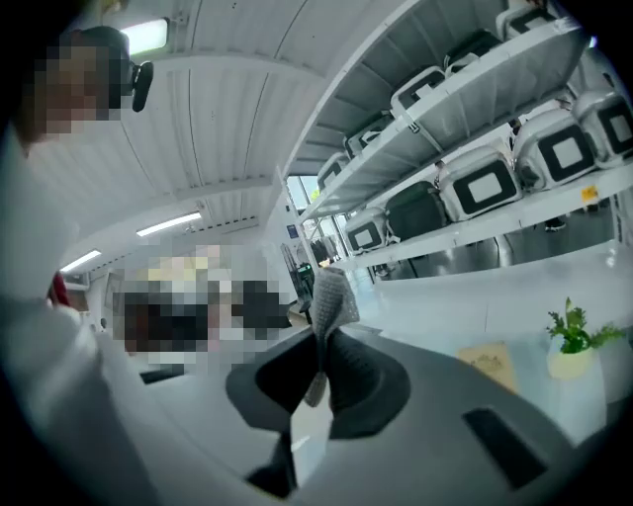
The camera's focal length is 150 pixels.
camera depth of the spot at pixel (217, 210) - 285 centimetres
nearest pick (the spot at pixel (311, 209), the spot at pixel (209, 213)) - the spot at pixel (311, 209)
deeper of the spot at pixel (257, 240) and the spot at pixel (322, 227) - the spot at pixel (322, 227)
the spot at pixel (250, 174) depth from viewpoint - 231 centimetres
distance from the spot at pixel (408, 197) to the spot at pixel (257, 240) - 402 centimetres
the spot at pixel (408, 197) range from camera - 64 centimetres
